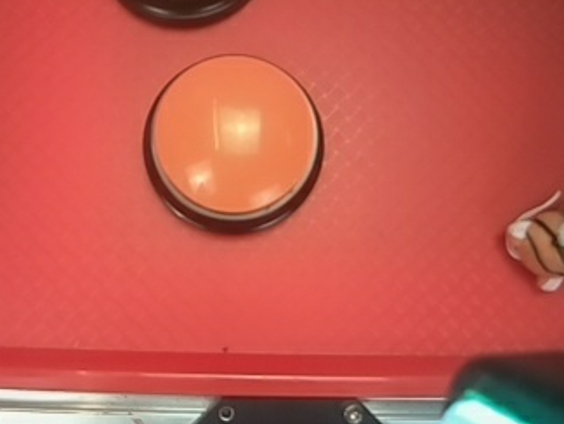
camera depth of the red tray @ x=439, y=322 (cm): 28.6
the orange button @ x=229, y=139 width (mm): 79
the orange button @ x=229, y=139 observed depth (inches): 10.0
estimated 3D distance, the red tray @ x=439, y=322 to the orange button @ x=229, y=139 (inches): 5.5
